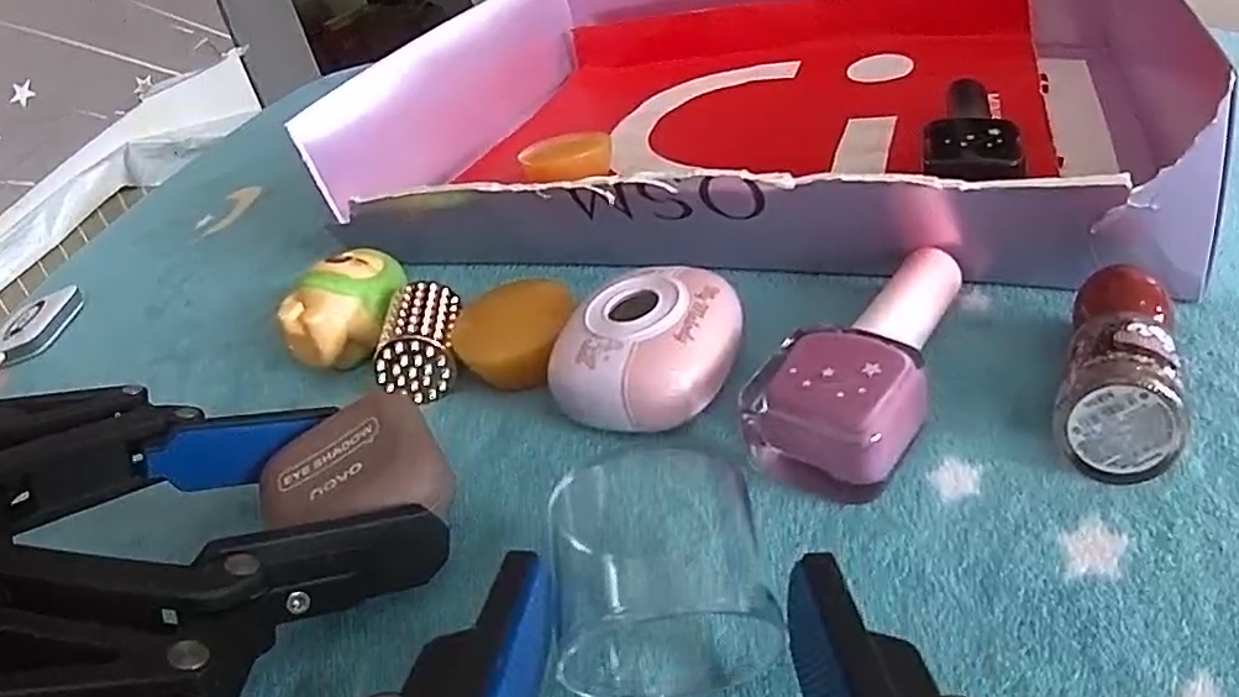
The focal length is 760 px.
[request] The pink nail polish bottle at x=833, y=413 — how wide is it in reality, in centimetres? Tell me briefly.
[reply] roughly 3.4cm
[request] How far from the camera would you say the pink nail polish bottle at x=833, y=413 is, in centimetres? Tell me briefly.
[reply] Depth: 15.2cm.
[request] How far into the scene is the red-capped jar at x=1121, y=402, counting from the camera, in centimetres? Answer in a sentence.
[reply] That's 13.0cm.
